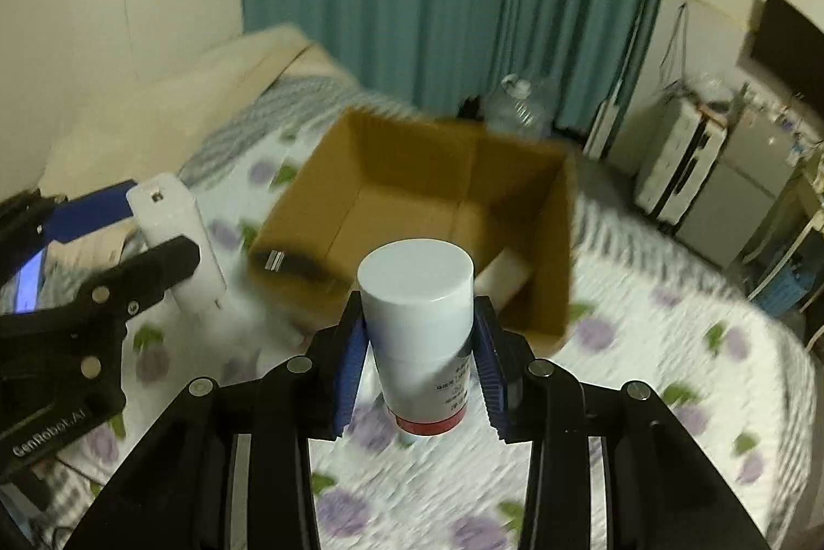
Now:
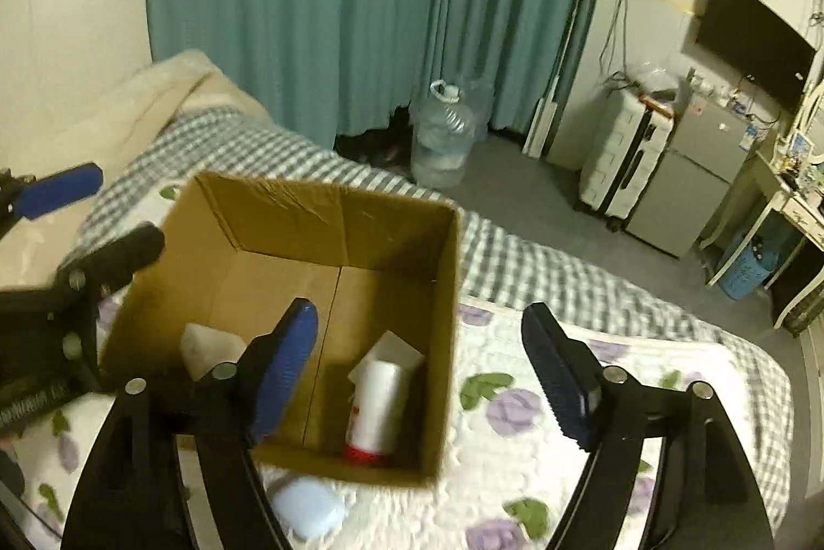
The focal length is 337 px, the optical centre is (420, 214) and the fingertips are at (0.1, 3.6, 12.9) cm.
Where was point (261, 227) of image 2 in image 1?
[400, 162]
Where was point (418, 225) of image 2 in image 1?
[535, 167]
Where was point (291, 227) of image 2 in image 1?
[428, 163]
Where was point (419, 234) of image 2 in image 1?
[533, 175]
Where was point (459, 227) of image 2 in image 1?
[568, 170]
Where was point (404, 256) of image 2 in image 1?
[515, 196]
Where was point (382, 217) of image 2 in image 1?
[510, 158]
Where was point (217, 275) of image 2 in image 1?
[347, 203]
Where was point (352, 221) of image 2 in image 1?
[481, 161]
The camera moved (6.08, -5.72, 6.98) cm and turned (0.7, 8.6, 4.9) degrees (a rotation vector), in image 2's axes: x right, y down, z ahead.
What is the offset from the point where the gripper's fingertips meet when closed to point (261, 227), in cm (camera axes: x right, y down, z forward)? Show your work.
In image 1: (400, 162)
Lens distortion: too large to triangulate
Estimated depth ≈ 27.8 cm
Right of the camera ≈ -14.2 cm
Down from the camera ≈ 1.1 cm
From the fingertips = (right, down, depth) - fingertips = (-14.2, 1.1, 27.8) - (0.1, 3.6, 12.9) = (-14.3, -2.5, 14.9) cm
If I closed now, would that point be between the fingertips? no
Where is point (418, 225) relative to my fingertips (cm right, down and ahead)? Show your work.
In image 1: (535, 167)
Lens distortion: too large to triangulate
Estimated depth ≈ 25.7 cm
Right of the camera = (x - centre x) * depth / focal length = (418 - 420) * 25.7 / 337 = -0.2 cm
Down from the camera = (y - centre y) * depth / focal length = (225 - 214) * 25.7 / 337 = 0.8 cm
From the fingertips = (right, down, depth) - fingertips = (-0.2, 0.8, 25.7) - (0.1, 3.6, 12.9) = (-0.3, -2.8, 12.8) cm
If I closed now, would that point be between the fingertips? no
